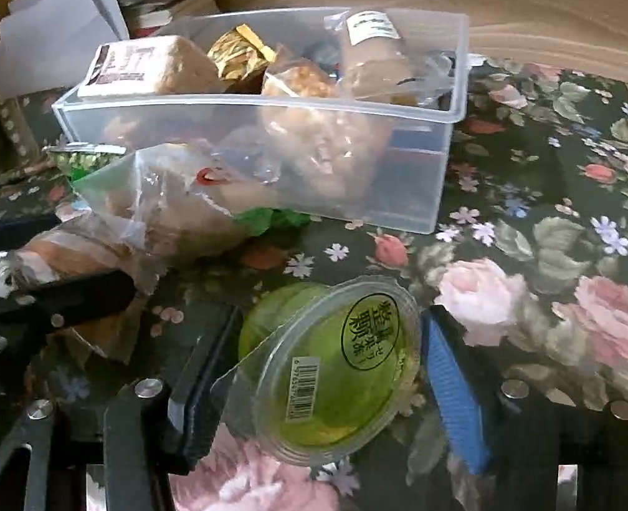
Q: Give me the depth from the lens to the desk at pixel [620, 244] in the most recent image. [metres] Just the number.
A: 0.160
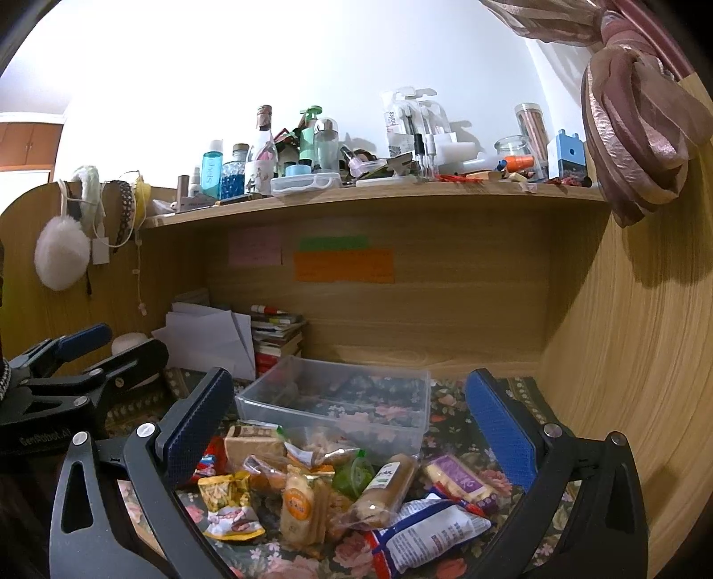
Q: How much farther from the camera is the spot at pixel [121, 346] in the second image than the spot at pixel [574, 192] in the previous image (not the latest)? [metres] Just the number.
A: 0.156
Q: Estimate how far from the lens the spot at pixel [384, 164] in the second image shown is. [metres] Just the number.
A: 0.295
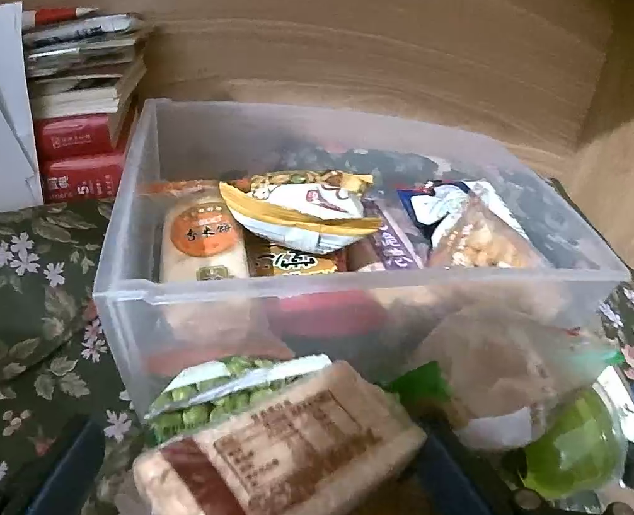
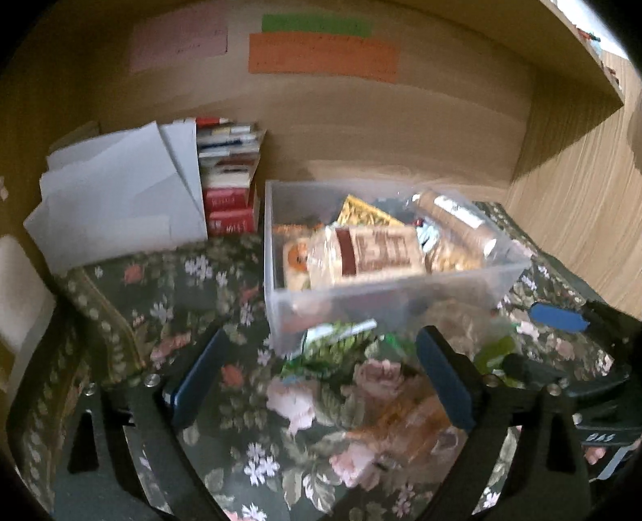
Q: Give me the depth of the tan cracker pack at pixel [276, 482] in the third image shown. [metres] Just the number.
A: 0.076
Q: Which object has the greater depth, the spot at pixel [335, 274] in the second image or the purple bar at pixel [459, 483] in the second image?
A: spot at pixel [335, 274] in the second image
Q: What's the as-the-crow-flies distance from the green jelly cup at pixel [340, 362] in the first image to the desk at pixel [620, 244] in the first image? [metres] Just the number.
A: 0.172
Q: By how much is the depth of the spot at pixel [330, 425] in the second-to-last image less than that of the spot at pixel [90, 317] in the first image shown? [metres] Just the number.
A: 0.036
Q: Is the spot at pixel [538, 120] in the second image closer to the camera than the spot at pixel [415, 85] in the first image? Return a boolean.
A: False
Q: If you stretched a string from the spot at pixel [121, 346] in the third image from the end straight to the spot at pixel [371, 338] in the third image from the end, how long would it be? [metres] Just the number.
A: 0.478
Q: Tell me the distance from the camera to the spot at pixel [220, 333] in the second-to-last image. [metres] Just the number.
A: 0.107
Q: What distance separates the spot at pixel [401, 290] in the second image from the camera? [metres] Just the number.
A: 0.517
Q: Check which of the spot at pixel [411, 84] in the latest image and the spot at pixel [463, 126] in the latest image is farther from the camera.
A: spot at pixel [463, 126] in the latest image
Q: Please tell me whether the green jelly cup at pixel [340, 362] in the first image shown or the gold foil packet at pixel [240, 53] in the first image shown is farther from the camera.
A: gold foil packet
